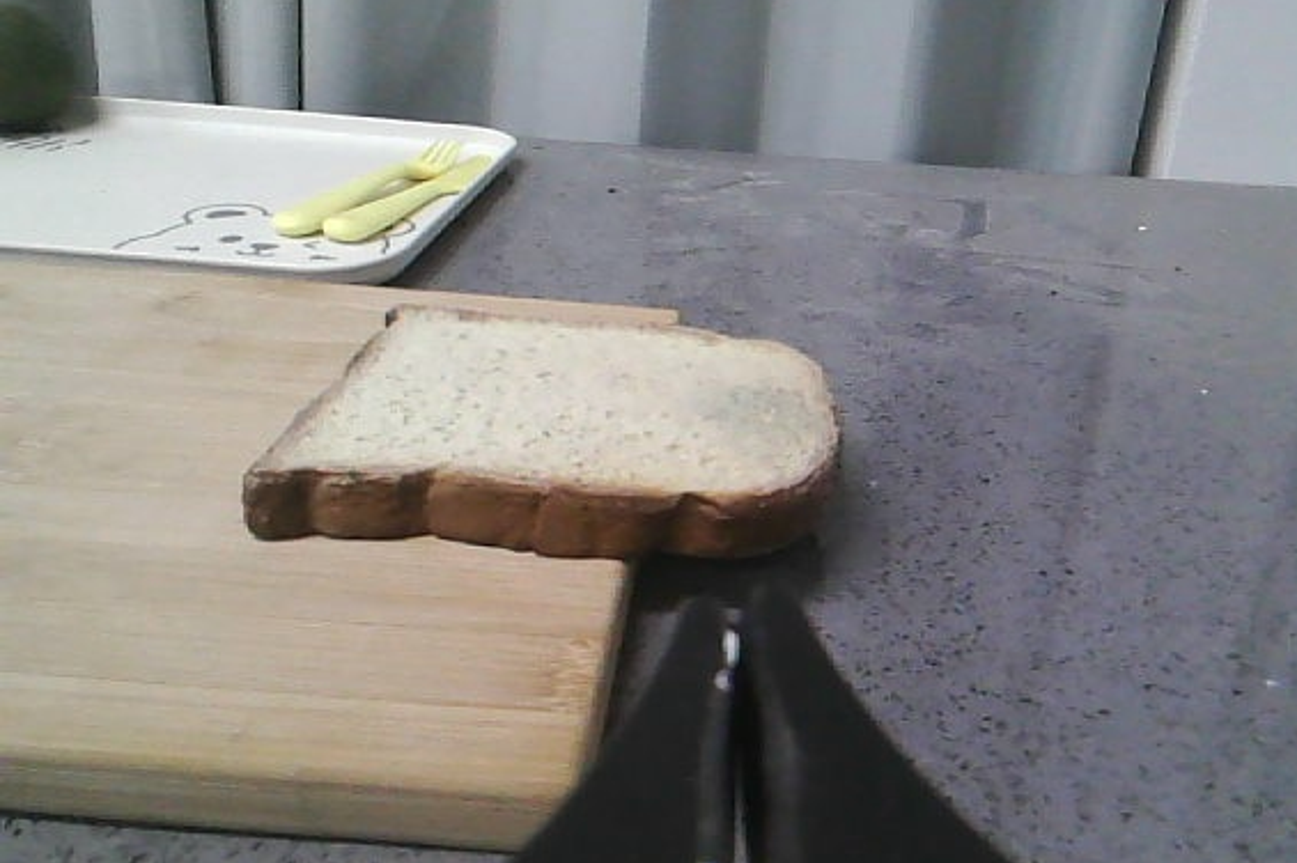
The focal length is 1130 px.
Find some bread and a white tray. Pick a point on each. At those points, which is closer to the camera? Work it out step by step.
Bread: pixel (554, 439), depth ≈ 28.6 cm
White tray: pixel (141, 177), depth ≈ 57.4 cm
Depths: 28.6 < 57.4
Closer: bread
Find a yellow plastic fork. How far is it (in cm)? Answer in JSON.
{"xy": [304, 216], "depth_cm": 51.0}
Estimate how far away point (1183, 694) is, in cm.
25.9
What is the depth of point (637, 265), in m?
0.52
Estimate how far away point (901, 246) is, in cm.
56.8
